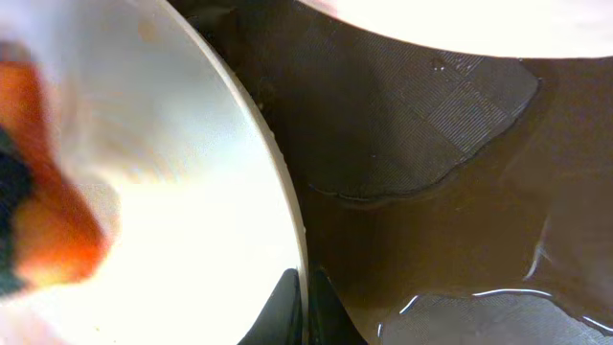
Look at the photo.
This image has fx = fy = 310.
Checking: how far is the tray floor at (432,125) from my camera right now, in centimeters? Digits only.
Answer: 7.9
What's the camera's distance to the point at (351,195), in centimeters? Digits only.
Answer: 9.1
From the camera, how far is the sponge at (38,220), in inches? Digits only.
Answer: 4.9
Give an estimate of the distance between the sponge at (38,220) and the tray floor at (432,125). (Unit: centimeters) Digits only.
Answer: 15.1
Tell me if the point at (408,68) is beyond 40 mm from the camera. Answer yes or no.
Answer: Yes.
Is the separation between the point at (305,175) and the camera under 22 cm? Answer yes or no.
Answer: Yes.
